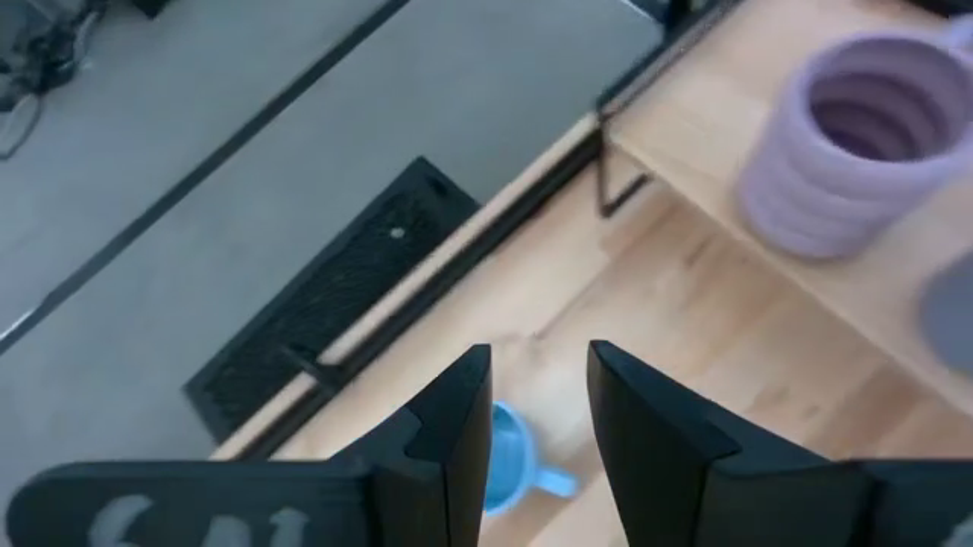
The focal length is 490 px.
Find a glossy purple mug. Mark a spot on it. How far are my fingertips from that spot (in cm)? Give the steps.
Where the fingertips would meet: pixel (537, 364), depth: about 11.0 cm
Glossy purple mug: pixel (867, 142), depth: about 27.9 cm
Ahead = object depth - fingertip depth = 27.9 - 11.0 = 16.9 cm
Right of the fingertips: about 20.5 cm
Down from the fingertips: about -9.7 cm
Total distance = sqrt(ahead^2 + right^2 + down^2) = sqrt(16.9^2 + 20.5^2 + (-9.7)^2) = 28.3 cm
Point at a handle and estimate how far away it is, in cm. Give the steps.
Position in the image: (555, 480)
Edges: (537, 474), (575, 489)
Span in pixels = sqrt((575 - 537)^2 + (489 - 474)^2) = 41 px
Physical span: about 3.0 cm
Depth = focal length * physical span / span in pixels = 490 * 3.0 / 41 = 35.9 cm
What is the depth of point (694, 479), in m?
0.06
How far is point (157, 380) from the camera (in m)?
1.46
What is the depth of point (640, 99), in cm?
36.0
